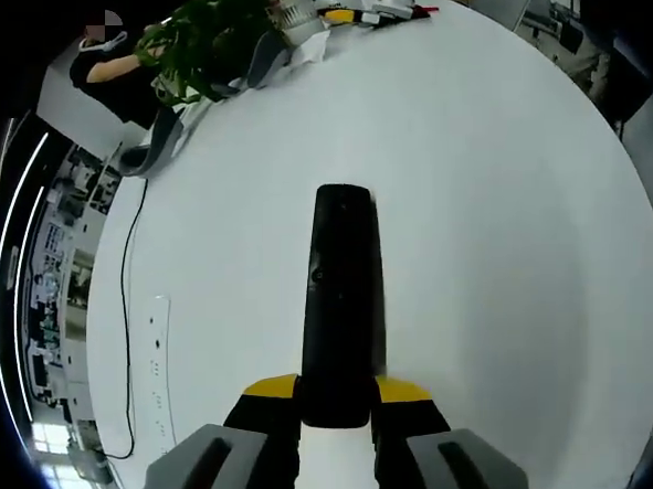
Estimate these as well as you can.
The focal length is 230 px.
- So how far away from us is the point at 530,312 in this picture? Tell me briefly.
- Roughly 0.097 meters.
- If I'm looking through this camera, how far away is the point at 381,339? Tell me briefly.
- 0.127 meters, roughly.
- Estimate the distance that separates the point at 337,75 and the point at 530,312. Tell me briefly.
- That's roughly 0.320 meters.
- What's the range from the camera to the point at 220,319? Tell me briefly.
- About 0.178 meters from the camera.
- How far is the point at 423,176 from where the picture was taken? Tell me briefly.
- It's roughly 0.155 meters from the lens.
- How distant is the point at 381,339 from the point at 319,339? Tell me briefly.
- Around 0.040 meters.
